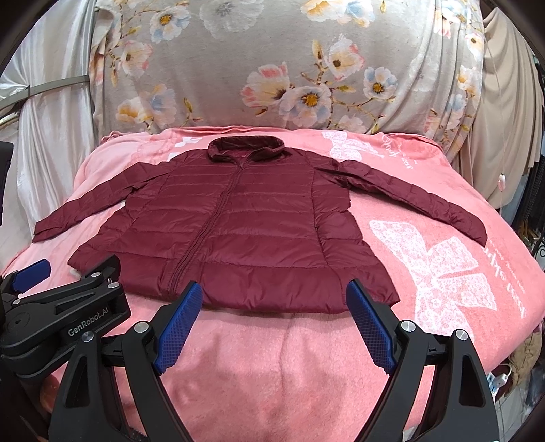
What is the distance between the camera and the surface at (158, 101)? It's about 64.4cm away.
When you look at this photo, can you tell me which of the two, the surface at (139, 167) or the surface at (265, 304), is positioned farther away from the camera that took it? The surface at (139, 167) is more distant.
How much farther away does the surface at (377, 116) sit than the surface at (422, 216)? Around 36.8cm deeper.
distance from the surface at (188, 147) to the surface at (422, 216)? It comes to 75.4cm.
